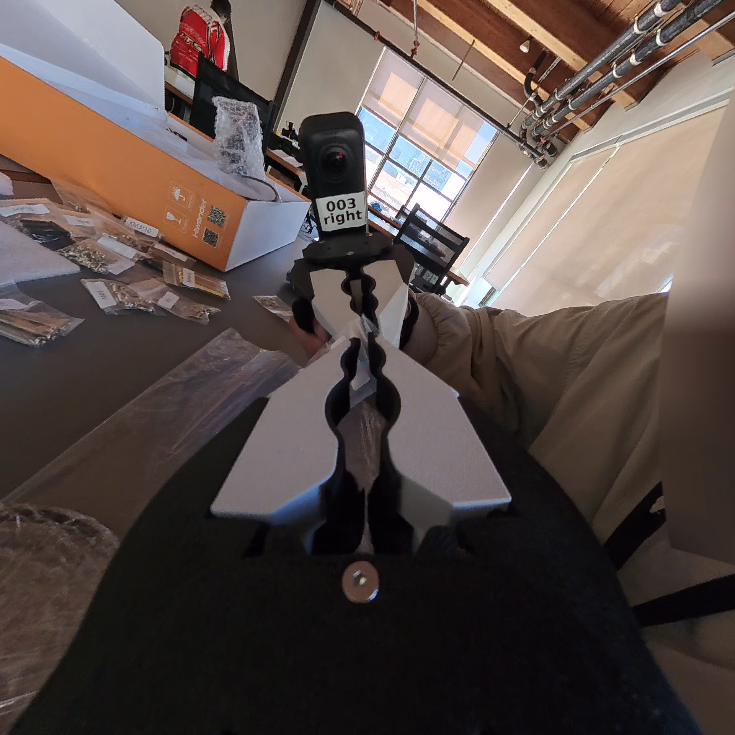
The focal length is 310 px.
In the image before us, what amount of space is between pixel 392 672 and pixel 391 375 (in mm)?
76

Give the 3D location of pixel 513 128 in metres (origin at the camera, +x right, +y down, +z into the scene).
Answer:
(2.348, -3.849, 4.957)

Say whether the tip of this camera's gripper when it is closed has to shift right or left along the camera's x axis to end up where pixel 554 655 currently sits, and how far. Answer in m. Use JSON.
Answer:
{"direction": "right", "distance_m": 0.026}

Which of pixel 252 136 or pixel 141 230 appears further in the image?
pixel 252 136

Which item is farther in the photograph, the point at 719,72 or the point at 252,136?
the point at 719,72

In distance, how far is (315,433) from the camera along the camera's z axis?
8.2cm

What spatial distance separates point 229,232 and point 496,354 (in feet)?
1.189

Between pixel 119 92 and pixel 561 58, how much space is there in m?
5.137

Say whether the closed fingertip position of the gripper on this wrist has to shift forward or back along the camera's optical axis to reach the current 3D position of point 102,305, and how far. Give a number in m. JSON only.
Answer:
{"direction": "forward", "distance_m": 0.069}

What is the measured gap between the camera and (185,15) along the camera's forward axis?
2.378 metres

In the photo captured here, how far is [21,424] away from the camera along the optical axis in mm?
143

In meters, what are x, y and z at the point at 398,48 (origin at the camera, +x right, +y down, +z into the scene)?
(0.463, -4.794, 4.633)

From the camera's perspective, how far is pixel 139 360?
0.206m

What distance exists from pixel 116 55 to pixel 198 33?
119.09 inches

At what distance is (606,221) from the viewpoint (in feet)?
9.668

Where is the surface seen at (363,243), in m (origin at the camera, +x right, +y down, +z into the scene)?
(-0.004, -0.100, 0.248)

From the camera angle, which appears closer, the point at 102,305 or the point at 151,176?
the point at 102,305

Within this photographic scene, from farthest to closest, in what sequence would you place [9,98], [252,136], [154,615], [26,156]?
[252,136] → [26,156] → [9,98] → [154,615]

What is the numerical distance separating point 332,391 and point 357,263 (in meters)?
0.163

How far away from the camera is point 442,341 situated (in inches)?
14.30

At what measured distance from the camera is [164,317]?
0.252 metres

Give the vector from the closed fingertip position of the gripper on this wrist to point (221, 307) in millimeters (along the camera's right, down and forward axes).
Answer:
(-145, -45, 154)

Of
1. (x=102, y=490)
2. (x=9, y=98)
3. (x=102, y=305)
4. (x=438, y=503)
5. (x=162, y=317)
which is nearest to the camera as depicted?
(x=438, y=503)

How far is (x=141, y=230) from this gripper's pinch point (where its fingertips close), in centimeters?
32.9

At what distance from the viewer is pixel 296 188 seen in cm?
247.1

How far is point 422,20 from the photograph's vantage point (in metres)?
4.446

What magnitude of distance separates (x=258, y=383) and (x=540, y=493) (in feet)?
0.725
